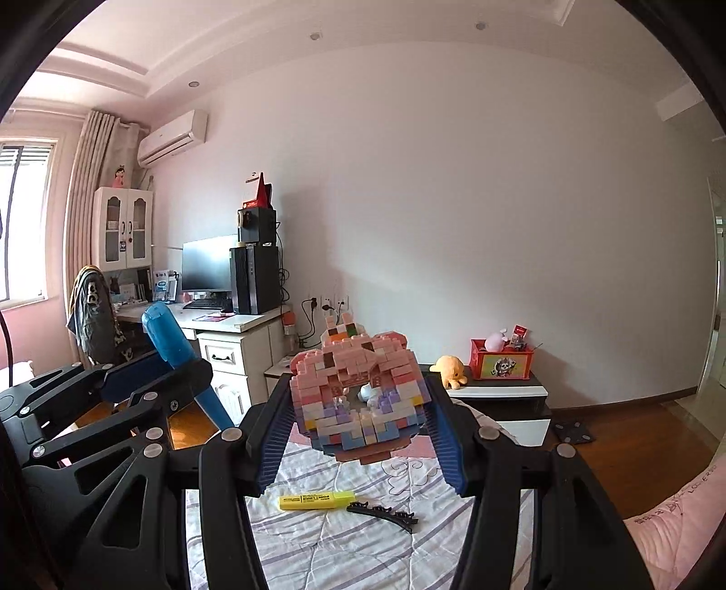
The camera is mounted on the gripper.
- farther from camera: the striped bedsheet @ [317, 544] or the yellow highlighter @ [316, 500]?
1) the yellow highlighter
2) the striped bedsheet
- 1) the yellow highlighter
- How far does the camera sit from the spot at [516, 211]?
1) 1.31 m
2) 0.14 m
3) 0.62 m
4) 0.29 m
- 1) 1.31 m
- The spot at [564, 199] is how far from the camera?
1) 2.35 m
2) 1.22 m
3) 0.33 m
4) 0.63 m
- 2) 1.22 m
- Which is more close to camera, the spot at [368, 393] or the spot at [263, 204]?
1) the spot at [368, 393]
2) the spot at [263, 204]
- 1) the spot at [368, 393]
- Report the point-to-point distance between the yellow highlighter @ [316, 500] and the striped bedsheet @ [317, 544].
1) 0.11 m
2) 0.04 m
3) 0.07 m
4) 0.03 m
- 3) 0.07 m
